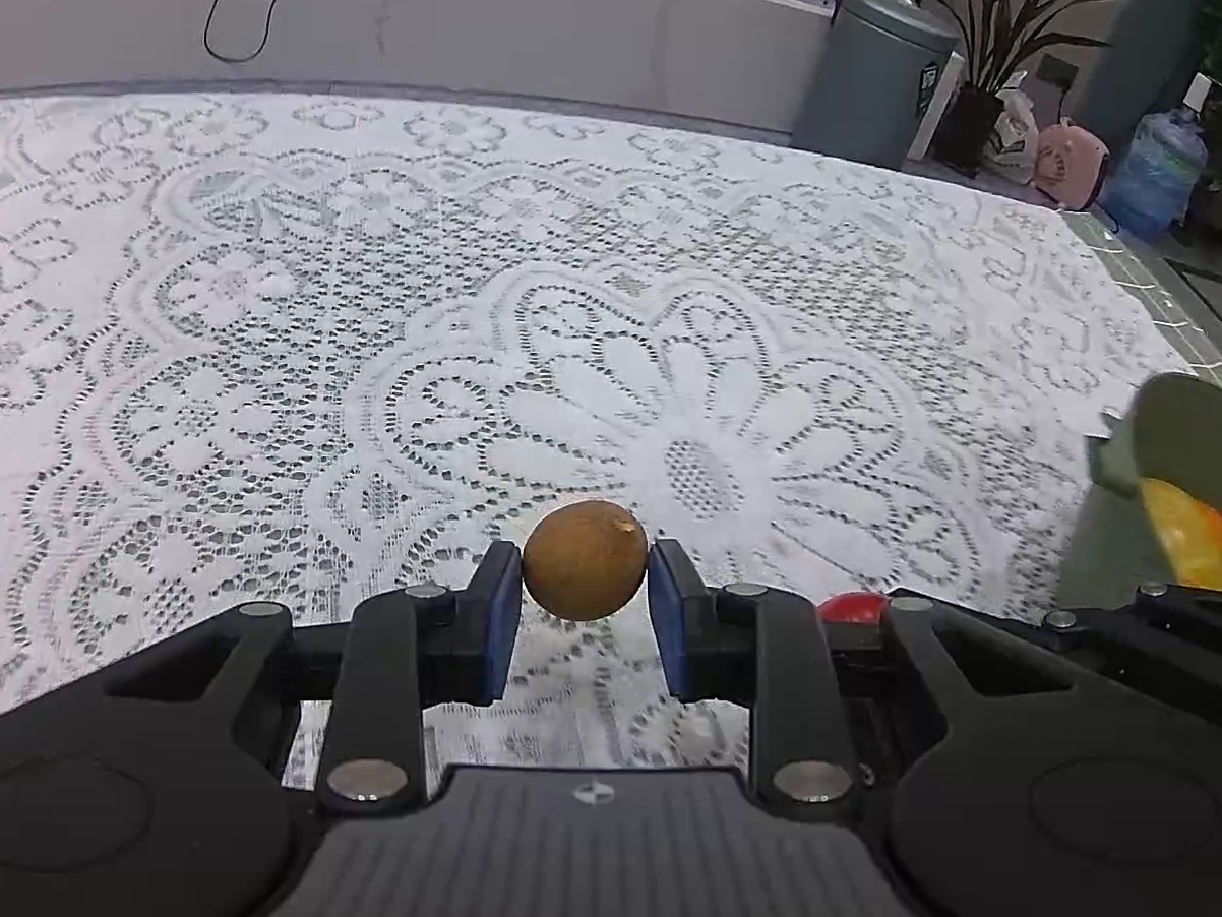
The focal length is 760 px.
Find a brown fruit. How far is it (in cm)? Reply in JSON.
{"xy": [586, 551], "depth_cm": 14.8}
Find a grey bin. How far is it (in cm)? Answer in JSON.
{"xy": [884, 55], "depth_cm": 130.3}
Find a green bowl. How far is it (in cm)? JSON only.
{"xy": [1184, 431], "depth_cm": 25.5}
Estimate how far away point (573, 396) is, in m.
0.284
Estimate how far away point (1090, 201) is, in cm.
182.4
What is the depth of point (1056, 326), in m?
0.421
